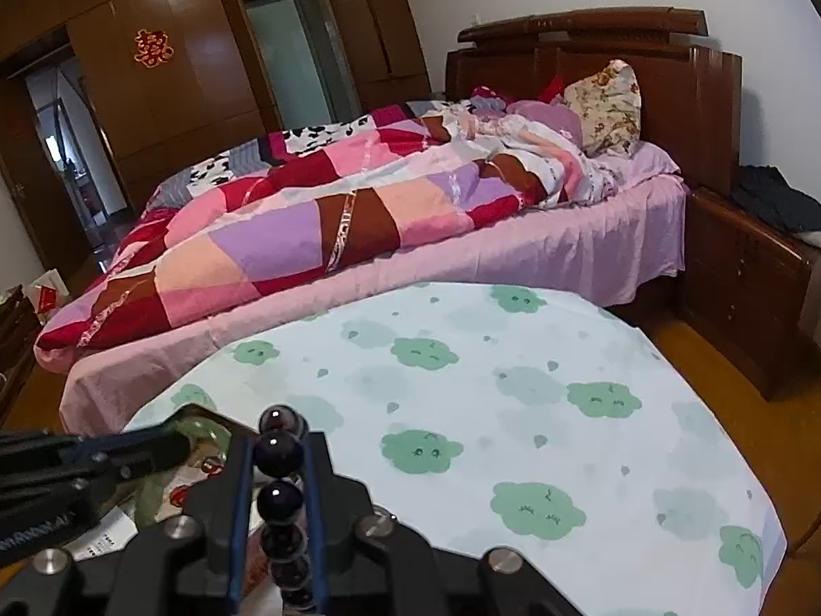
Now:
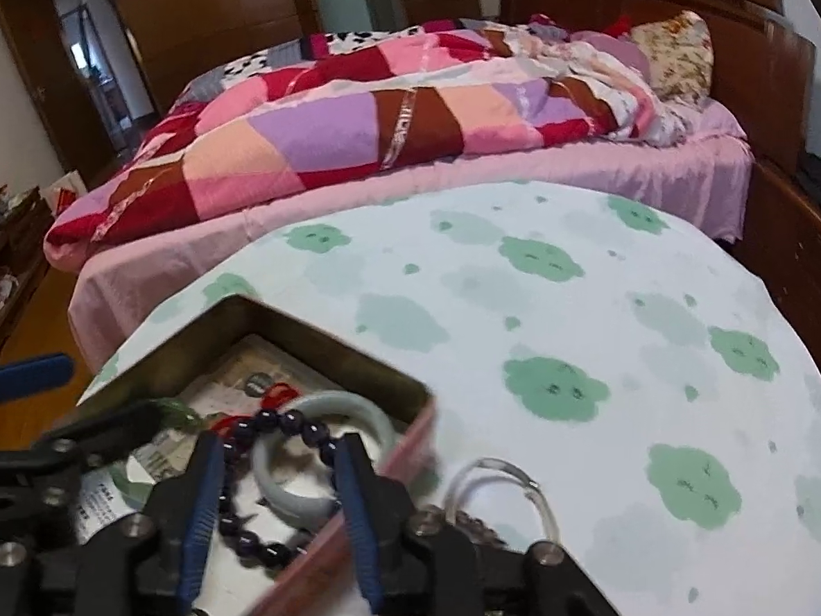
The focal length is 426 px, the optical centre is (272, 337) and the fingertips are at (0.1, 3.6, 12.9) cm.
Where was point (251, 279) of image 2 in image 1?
[207, 388]
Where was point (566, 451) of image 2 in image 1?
[423, 494]
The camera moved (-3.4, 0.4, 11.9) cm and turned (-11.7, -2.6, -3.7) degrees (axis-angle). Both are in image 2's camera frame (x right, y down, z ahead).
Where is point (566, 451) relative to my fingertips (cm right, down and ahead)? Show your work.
Same point in image 1: (423, 494)
Lens distortion: too large to triangulate
Depth by eye ≈ 17.4 cm
Right of the camera ≈ 15.1 cm
Down from the camera ≈ 5.9 cm
Offset = (right, down, depth) − fingertips = (15.1, 5.9, 17.4) − (0.1, 3.6, 12.9) = (15.0, 2.3, 4.5) cm
Between the fingers? no
